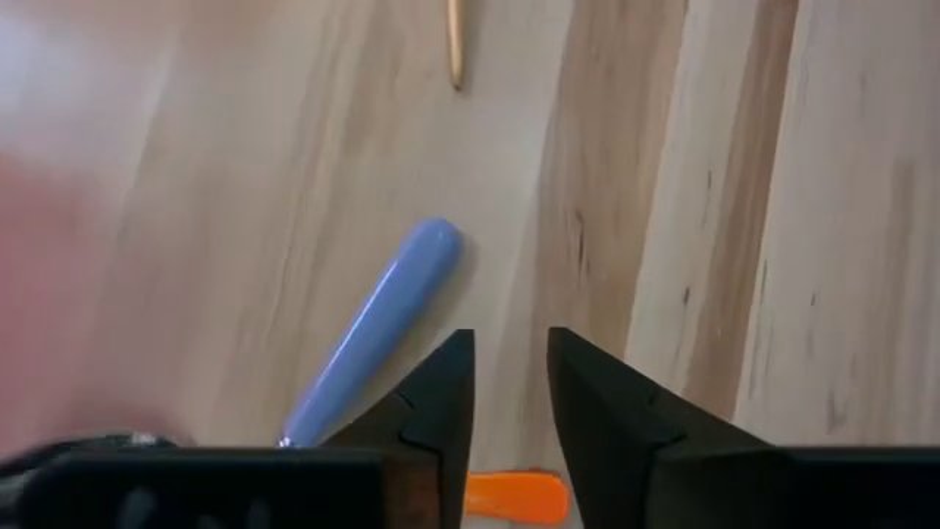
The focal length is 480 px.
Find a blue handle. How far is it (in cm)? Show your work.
Location: (379, 326)
Endpoints: (351, 324), (393, 352)
Size in the image = √((393 - 351)² + (352 - 324)²) = 50 px
Physical size ≈ 1.6 cm
Distance = focal length × physical size / size in the image = 480 × 1.6 / 50 = 15.4 cm
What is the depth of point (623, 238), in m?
0.169
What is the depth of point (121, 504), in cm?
3.5
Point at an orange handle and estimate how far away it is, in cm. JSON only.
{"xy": [517, 497], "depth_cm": 15.1}
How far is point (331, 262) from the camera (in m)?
0.161
